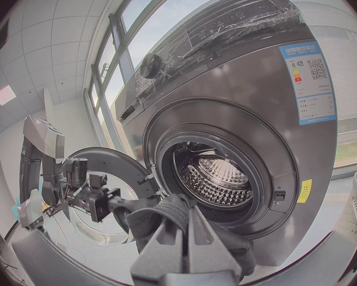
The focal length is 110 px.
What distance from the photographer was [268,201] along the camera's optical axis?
0.534ft

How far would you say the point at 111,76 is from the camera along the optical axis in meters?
1.72

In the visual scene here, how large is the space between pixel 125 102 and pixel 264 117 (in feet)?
1.25

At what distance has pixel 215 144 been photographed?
0.655ft

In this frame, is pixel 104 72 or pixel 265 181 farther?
pixel 104 72

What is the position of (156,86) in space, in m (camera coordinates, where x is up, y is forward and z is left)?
(0.127, 0.226, 0.051)

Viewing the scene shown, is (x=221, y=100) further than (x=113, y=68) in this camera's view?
No

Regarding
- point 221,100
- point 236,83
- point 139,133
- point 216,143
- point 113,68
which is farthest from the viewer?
point 113,68

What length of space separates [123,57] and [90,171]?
167.1 centimetres

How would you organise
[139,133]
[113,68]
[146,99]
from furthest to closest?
[113,68]
[139,133]
[146,99]

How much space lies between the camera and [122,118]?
15.25 inches

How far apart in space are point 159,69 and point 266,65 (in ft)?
0.64

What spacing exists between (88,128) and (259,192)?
424.1 cm

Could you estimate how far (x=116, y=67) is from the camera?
1.53 m

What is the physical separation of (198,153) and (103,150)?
47.9cm

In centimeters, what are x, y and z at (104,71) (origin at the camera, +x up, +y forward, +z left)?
(143.9, 167.4, 149.8)

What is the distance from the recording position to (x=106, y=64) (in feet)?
5.10

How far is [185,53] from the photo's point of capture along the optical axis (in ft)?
0.51

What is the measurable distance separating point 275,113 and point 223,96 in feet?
0.27

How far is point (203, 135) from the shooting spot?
0.21m

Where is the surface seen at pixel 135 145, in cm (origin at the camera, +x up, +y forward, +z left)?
(-1.0, 41.2, 17.2)

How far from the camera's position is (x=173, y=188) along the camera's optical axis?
15.51 inches

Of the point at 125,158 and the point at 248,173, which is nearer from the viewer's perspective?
the point at 248,173
